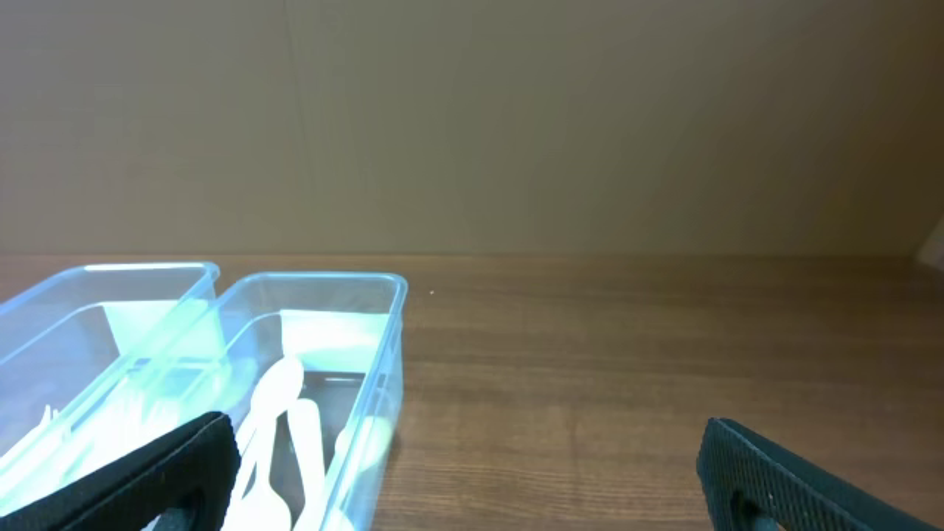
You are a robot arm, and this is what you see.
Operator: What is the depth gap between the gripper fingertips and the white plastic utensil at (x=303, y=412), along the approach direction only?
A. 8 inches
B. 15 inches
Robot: A. 8 inches
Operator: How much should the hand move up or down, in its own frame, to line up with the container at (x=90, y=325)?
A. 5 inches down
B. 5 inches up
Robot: A. 5 inches down
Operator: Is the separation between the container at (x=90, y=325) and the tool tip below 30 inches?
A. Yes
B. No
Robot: A. Yes
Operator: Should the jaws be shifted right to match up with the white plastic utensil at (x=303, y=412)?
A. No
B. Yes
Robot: A. No
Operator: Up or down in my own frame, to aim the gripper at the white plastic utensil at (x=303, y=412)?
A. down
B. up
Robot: A. down
